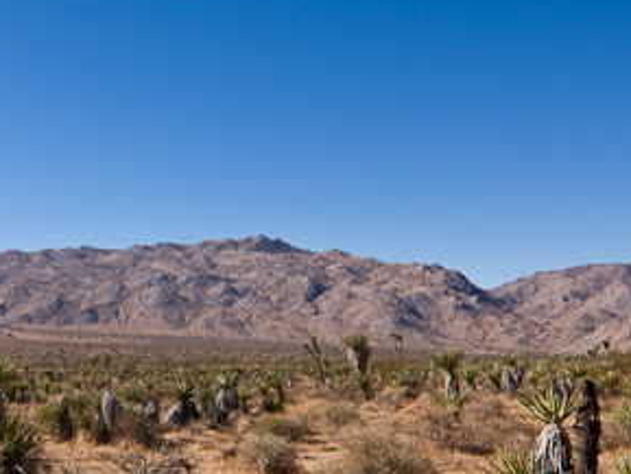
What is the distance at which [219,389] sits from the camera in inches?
995

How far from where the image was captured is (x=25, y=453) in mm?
13564

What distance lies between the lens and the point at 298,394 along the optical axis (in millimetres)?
32428

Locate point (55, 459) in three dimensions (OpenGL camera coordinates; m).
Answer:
(-5.66, -4.97, -15.28)

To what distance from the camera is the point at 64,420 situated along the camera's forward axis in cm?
1854

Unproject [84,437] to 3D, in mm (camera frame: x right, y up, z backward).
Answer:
(-6046, -5368, -18509)

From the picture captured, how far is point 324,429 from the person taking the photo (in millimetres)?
22331

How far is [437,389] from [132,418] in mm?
16659

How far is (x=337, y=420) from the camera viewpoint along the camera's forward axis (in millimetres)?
22524

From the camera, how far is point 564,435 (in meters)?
13.2

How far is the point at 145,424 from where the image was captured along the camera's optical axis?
18611 millimetres

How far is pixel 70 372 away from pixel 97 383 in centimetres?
1130

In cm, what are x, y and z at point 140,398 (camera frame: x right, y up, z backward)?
(-603, -568, -2485)

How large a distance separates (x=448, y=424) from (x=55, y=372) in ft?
89.3

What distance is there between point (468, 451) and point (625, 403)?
12.3ft

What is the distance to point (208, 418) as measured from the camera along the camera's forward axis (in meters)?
23.7
